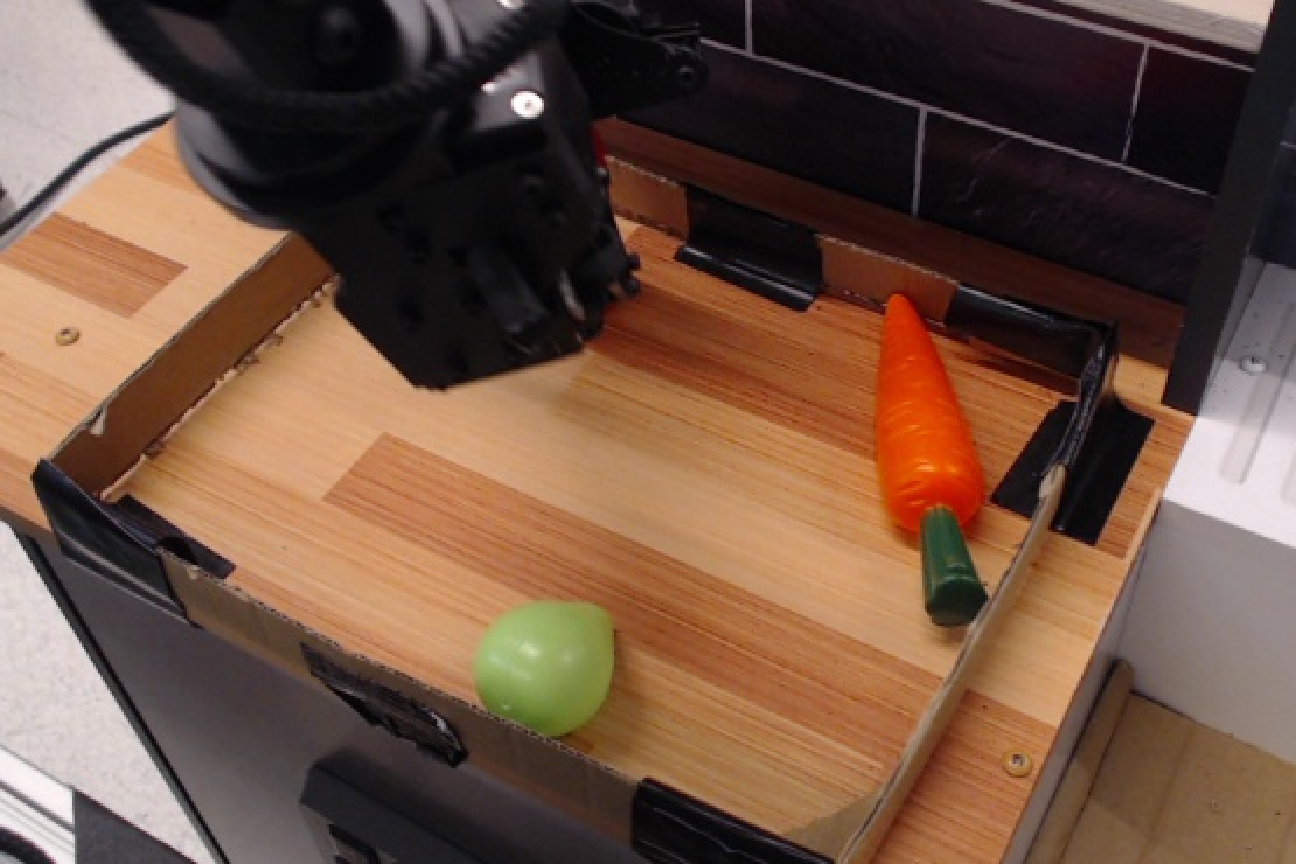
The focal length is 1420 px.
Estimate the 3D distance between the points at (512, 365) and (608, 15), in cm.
14.0
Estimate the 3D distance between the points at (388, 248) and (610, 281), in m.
0.08
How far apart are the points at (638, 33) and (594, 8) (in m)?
0.01
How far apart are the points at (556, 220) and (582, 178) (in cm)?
0.9
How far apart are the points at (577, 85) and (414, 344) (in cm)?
13.4
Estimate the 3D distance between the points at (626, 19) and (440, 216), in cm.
17.1
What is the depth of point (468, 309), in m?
0.27
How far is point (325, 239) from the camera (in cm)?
23.7
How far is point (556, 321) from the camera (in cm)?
28.5
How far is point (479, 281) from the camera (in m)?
0.26
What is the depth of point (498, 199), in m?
0.24
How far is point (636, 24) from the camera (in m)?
0.39
